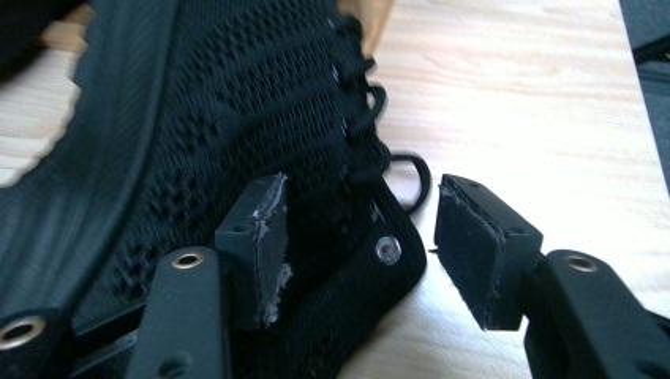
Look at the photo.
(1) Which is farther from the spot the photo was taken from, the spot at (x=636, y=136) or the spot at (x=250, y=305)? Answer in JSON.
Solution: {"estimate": "spot at (x=636, y=136)"}
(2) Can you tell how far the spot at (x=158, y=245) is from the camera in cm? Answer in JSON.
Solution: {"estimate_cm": 9.7}
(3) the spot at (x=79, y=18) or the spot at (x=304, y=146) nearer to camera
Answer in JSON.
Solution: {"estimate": "spot at (x=304, y=146)"}
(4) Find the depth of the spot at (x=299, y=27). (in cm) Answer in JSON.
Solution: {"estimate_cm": 11.7}
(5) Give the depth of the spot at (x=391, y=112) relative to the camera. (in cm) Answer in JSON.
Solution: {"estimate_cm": 19.0}
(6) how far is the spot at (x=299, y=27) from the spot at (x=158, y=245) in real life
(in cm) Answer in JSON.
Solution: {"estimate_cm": 8.3}
